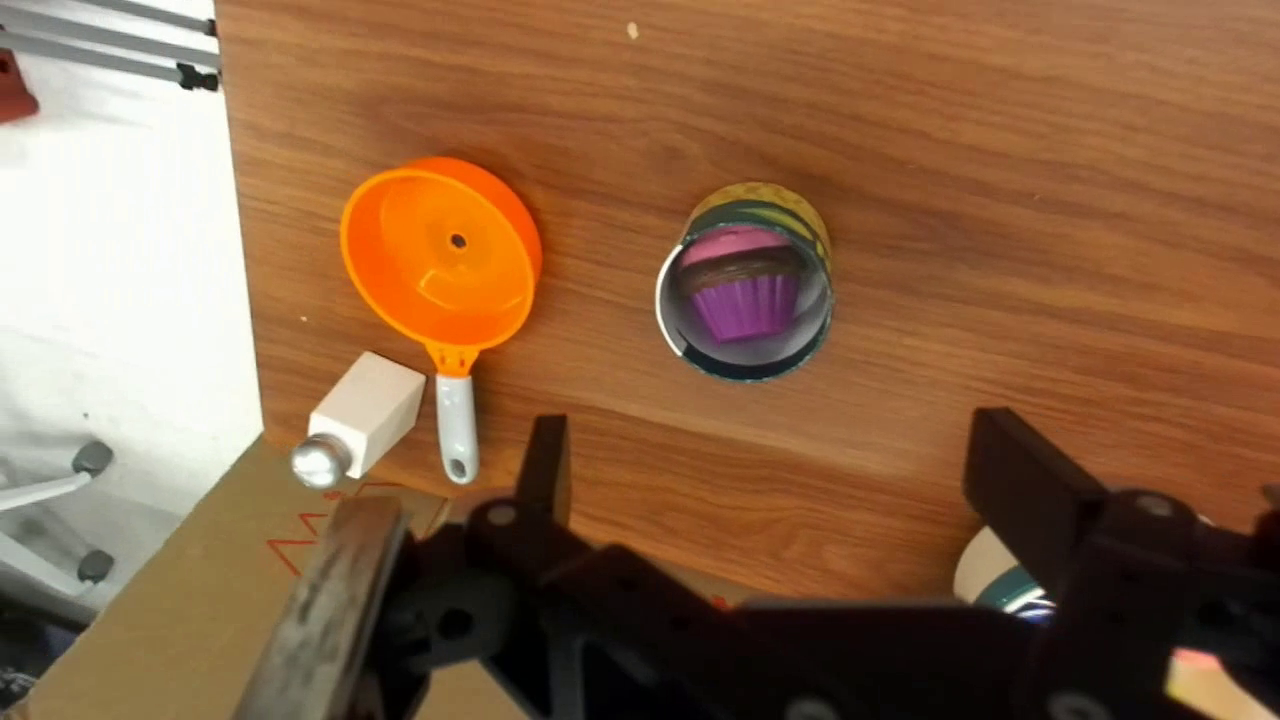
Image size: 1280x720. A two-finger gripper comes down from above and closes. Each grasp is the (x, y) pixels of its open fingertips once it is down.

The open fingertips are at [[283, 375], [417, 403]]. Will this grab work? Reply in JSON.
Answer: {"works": false, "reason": "misses"}

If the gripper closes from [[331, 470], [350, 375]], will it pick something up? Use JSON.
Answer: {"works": true}

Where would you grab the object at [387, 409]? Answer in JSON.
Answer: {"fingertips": [[303, 389], [394, 475]]}

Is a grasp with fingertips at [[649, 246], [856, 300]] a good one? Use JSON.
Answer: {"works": true}

